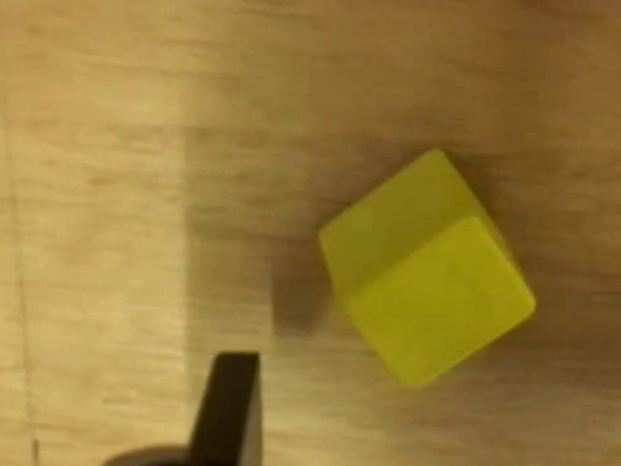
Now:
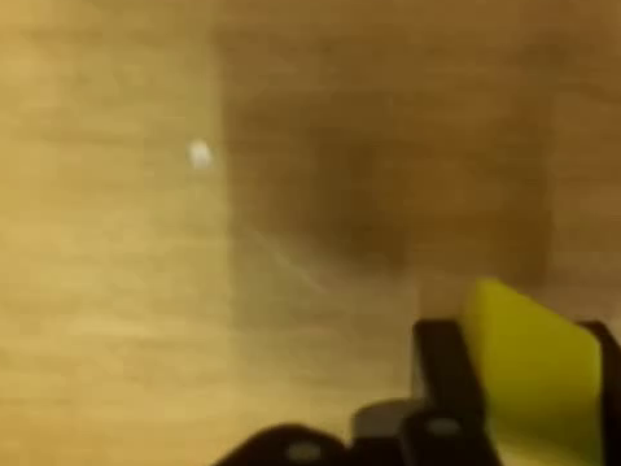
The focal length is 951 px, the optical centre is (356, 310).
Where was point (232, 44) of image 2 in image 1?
[389, 157]
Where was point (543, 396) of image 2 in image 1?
moved
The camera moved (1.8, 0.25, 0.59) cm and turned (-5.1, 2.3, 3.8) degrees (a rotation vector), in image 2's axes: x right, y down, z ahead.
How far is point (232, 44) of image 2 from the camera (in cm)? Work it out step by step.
In image 1: (389, 157)
Lens distortion: small
Without the rotation = (389, 157) rotated by (5.1, -2.3, -3.8) degrees = (338, 68)
Shift in x = 338 - 232 = 106 px
Pixels from centre = 338 - 356 = -18 px
Depth = (focal length × move right - pixels from centre × move ahead) / shift = (951 × 1.8 - (-18) × 0.59) / 106 = (1711.8 - (-10.62)) / 106 = 1722.42 / 106 = 16.2 cm
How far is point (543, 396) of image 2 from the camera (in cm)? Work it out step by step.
In image 1: it moved, so can't triangulate
Estimated depth ≈ 14.5 cm
